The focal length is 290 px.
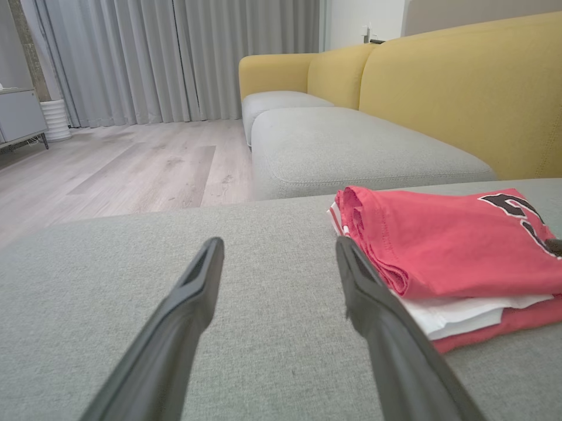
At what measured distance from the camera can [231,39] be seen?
313.1 centimetres

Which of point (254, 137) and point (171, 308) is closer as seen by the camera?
point (171, 308)

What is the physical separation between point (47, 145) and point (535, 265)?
310.5 cm

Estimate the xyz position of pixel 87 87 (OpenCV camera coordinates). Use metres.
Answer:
(-2.119, -1.353, 3.105)

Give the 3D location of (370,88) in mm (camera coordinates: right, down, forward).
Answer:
(443, -601, 1431)

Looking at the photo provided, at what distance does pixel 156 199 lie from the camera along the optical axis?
134.2 cm

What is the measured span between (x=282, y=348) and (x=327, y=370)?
32mm

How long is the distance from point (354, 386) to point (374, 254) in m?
0.101

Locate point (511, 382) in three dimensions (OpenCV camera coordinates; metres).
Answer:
(0.139, 0.104, 0.163)

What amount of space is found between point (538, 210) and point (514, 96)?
0.483 m

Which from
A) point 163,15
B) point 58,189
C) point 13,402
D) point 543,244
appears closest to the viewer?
point 13,402

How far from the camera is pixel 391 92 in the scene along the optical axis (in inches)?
48.81

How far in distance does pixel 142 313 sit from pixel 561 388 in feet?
0.931

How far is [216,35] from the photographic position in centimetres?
309.9

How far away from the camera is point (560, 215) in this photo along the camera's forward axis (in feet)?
1.112

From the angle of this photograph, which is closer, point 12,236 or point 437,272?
point 437,272

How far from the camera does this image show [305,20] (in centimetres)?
315.2

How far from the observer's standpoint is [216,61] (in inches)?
125.94

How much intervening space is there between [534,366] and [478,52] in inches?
35.47

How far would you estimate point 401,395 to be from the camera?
6.2 cm

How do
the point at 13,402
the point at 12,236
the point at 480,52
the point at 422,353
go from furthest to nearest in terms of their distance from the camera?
the point at 12,236 > the point at 480,52 > the point at 13,402 > the point at 422,353

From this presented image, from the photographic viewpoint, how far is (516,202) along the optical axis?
0.272 metres
